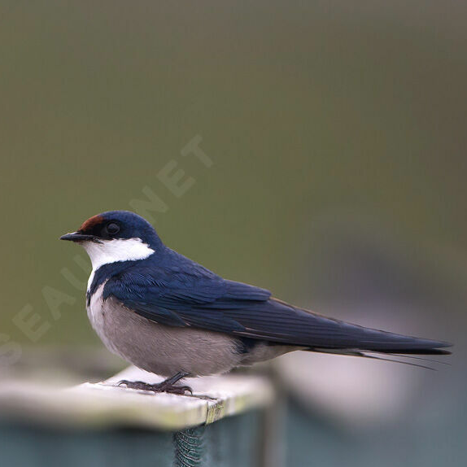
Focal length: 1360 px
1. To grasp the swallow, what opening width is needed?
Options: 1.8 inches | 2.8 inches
1.8 inches
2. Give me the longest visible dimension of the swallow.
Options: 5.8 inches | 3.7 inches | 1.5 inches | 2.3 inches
5.8 inches
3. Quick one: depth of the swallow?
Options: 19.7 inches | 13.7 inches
19.7 inches
